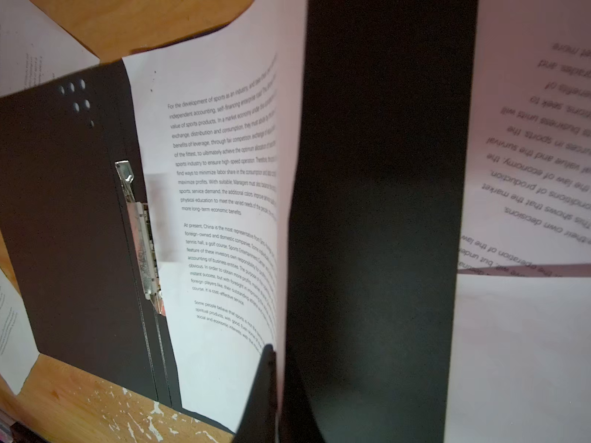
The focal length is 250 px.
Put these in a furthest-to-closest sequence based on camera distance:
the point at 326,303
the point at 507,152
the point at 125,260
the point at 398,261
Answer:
1. the point at 125,260
2. the point at 326,303
3. the point at 398,261
4. the point at 507,152

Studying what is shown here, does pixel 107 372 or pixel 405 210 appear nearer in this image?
pixel 405 210

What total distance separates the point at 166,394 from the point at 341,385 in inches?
7.52

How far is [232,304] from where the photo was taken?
196 millimetres

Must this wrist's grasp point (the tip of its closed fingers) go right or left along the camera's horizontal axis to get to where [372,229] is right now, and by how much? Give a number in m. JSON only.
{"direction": "right", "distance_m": 0.052}

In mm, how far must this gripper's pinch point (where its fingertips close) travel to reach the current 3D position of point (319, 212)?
83

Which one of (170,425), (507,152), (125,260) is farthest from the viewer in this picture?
(170,425)

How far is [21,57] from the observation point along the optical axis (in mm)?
211

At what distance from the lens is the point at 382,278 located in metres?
0.153

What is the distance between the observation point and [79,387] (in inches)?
12.62

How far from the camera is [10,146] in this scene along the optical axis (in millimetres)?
245

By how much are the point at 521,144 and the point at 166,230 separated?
0.228m

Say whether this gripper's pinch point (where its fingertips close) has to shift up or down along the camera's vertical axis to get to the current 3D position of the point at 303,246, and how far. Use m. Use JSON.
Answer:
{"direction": "up", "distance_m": 0.032}

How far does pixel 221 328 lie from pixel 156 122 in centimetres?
16.2

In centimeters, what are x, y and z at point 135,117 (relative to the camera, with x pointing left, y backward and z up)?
(12.6, -18.3, 7.6)

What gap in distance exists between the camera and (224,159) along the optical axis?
0.167 m

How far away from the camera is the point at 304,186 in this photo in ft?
0.507

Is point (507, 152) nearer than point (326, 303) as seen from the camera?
Yes

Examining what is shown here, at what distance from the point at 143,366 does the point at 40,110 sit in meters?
0.259

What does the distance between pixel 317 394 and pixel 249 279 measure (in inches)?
3.74

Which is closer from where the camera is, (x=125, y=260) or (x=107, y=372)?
(x=125, y=260)

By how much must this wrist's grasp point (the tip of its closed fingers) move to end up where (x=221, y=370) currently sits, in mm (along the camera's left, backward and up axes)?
(57, -122, -75)

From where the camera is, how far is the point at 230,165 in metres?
0.167

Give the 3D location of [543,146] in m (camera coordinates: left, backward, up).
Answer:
(-0.109, -0.118, 0.031)

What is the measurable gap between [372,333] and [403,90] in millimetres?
133

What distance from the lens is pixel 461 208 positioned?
0.435ft

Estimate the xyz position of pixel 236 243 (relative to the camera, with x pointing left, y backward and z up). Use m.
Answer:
(0.044, -0.181, -0.015)
